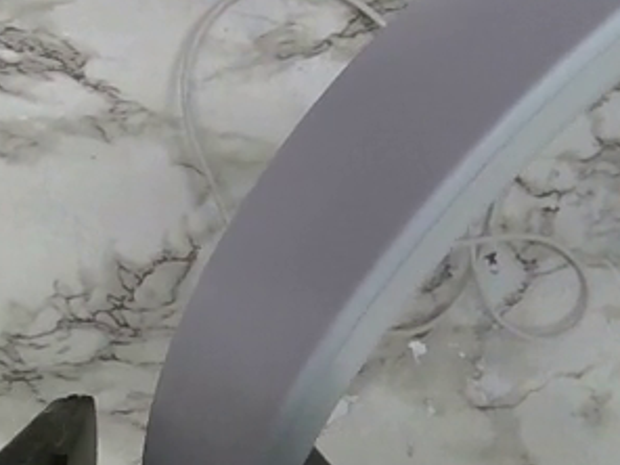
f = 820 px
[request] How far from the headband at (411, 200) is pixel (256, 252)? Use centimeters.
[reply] 2 centimetres
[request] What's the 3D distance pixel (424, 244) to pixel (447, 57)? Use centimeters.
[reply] 2 centimetres
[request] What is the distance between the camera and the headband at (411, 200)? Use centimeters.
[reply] 8 centimetres
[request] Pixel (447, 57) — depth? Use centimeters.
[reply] 9 centimetres
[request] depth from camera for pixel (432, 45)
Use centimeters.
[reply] 9 centimetres
